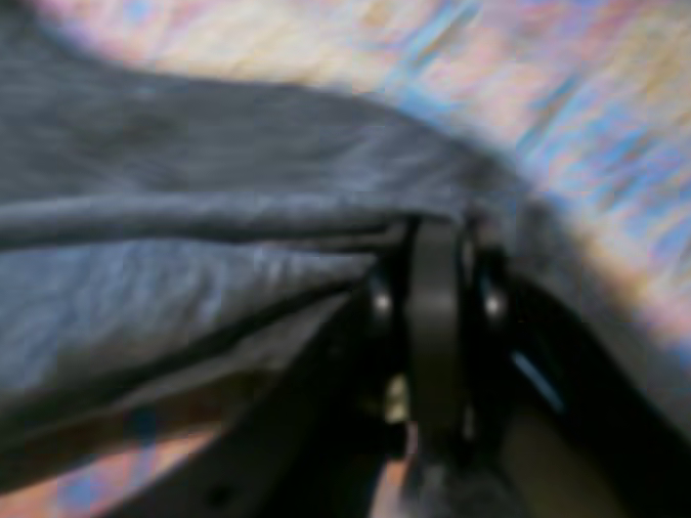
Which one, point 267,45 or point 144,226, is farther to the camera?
point 267,45

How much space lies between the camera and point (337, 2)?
1.037 feet

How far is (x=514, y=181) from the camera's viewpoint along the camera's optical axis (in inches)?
10.82

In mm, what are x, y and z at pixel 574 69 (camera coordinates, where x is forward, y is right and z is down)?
(308, 130, -108)

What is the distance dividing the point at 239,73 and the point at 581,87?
0.182 meters

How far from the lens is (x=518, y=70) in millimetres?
305

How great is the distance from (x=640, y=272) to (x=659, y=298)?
1.6 cm

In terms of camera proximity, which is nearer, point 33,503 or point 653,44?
point 33,503

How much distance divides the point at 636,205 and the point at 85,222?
246mm

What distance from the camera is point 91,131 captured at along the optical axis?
0.261m

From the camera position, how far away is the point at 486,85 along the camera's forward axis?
0.300 metres

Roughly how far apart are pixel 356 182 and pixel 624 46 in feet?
0.638

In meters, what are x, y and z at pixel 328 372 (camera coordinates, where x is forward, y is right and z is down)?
(0.077, -0.002, 0.015)

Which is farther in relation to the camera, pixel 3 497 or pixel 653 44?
pixel 653 44

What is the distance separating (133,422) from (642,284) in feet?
0.747

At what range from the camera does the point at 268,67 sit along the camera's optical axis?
0.967ft

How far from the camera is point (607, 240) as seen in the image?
264 millimetres

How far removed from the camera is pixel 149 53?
29.5cm

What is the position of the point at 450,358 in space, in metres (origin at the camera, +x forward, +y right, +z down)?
(0.087, 0.017, 0.016)

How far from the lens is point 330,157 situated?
10.34 inches

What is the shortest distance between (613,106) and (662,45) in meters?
0.065
